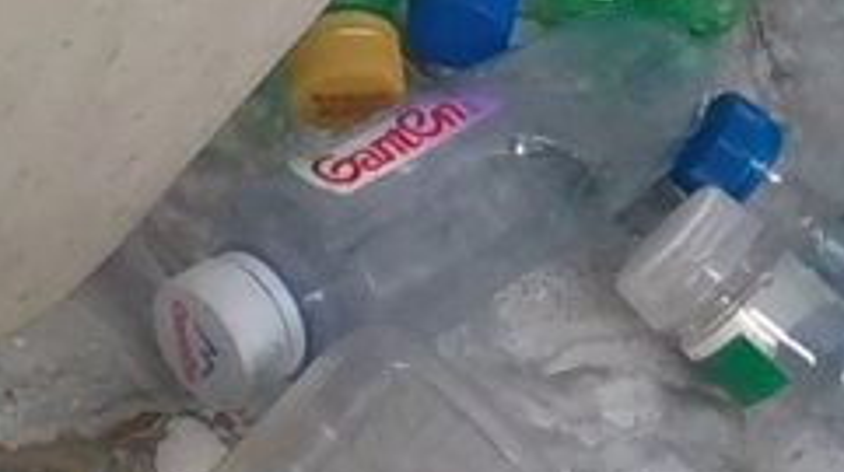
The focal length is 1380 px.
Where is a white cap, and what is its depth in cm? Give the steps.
Pixel: (222, 316)
Opposite edges: (170, 363), (292, 293)
Size in pixels = sqrt((292 - 170)**2 + (363 - 293)**2) = 141 px
Physical size ~ 3.2 cm
Depth = focal length * physical size / size in pixels = 1380 * 3.2 / 141 = 31.3 cm
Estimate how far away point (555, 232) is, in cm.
35.3
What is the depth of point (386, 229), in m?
0.306
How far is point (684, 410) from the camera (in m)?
0.392
